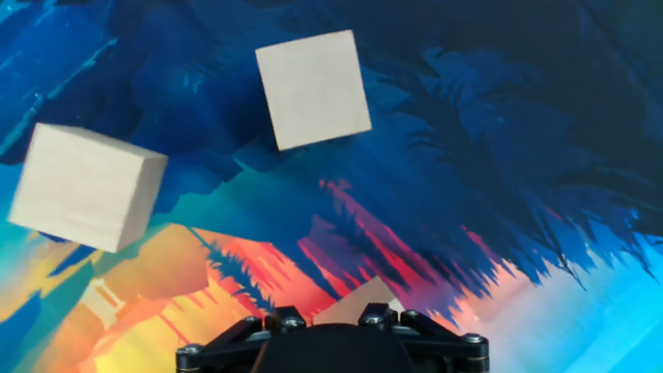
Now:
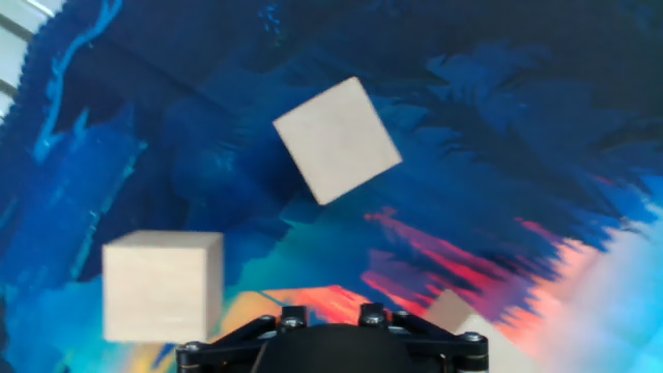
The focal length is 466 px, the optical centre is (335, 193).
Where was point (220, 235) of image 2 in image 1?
[165, 157]
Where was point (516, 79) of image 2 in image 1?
[501, 92]
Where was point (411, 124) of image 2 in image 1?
[390, 106]
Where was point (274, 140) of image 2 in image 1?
[250, 74]
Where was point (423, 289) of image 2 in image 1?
[354, 270]
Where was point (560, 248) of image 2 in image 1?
[496, 266]
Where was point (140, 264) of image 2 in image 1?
[70, 153]
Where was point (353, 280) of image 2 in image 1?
[289, 242]
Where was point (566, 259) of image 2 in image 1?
[498, 279]
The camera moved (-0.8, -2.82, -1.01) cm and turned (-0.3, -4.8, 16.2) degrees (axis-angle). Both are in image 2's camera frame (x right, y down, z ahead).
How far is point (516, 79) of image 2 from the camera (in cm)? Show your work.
In image 1: (501, 92)
Lens distortion: small
With the camera's turn undone = (501, 92) rotated by (0.3, 4.8, -16.2) degrees = (509, 37)
Parallax in y = 37 - 79 = -42 px
Pixels from centre = 37 - 193 = -156 px
Depth = (focal length × move down - pixels from centre × move ahead) / parallax = (466 × (-2.82) - (-156) × (-1.01)) / (-42) = (-1314.12 - 157.56) / (-42) = -1471.68 / (-42) = 35.0 cm
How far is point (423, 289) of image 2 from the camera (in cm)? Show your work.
In image 1: (354, 270)
Lens distortion: small
With the camera's turn undone = (354, 270) rotated by (0.3, 4.8, -16.2) degrees = (413, 254)
Parallax in y = 254 - 289 = -35 px
Pixels from centre = 254 - 193 = 61 px
Depth = (focal length × move down - pixels from centre × move ahead) / parallax = (466 × (-2.82) - 61 × (-1.01)) / (-35) = (-1314.12 - (-61.61)) / (-35) = -1252.51 / (-35) = 35.8 cm
